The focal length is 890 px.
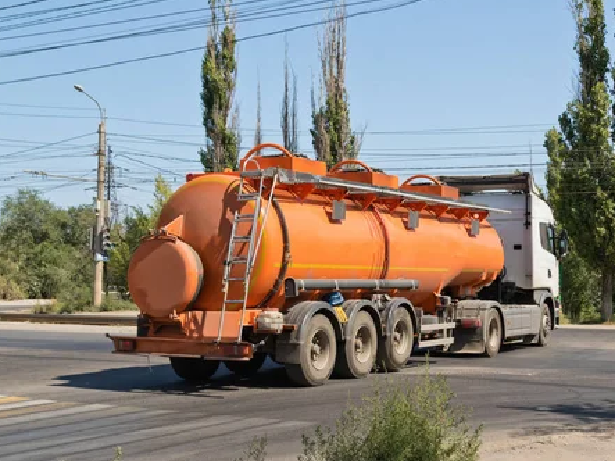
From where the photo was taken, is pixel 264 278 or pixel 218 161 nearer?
pixel 264 278

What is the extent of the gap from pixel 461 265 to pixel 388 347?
12.0 ft

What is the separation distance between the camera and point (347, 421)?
7999 mm

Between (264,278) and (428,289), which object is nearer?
(264,278)

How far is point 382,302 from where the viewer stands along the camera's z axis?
1614 centimetres

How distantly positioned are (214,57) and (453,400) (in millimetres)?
33953

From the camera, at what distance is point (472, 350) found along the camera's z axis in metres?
18.9

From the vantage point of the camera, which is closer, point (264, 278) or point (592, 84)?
point (264, 278)

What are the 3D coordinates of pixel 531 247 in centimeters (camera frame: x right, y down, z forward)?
(540, 42, 2134)

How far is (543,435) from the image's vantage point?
963 centimetres

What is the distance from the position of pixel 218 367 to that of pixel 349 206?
4.01m

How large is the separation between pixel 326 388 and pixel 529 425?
4203mm

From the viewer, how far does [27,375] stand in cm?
1661

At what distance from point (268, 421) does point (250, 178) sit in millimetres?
4375

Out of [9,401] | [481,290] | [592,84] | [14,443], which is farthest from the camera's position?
[592,84]

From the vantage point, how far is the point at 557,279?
2314 cm

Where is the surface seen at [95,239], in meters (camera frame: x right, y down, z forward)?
(-8.87, 0.38, 37.67)

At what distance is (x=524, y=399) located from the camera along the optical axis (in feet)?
41.3

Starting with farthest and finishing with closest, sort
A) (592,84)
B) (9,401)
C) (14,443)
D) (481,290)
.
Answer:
(592,84) > (481,290) > (9,401) > (14,443)

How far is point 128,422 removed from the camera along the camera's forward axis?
35.8 ft

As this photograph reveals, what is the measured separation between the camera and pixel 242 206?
1359cm

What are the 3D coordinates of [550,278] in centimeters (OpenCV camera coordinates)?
(616, 122, 2236)

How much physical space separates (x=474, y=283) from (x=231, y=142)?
2571 cm
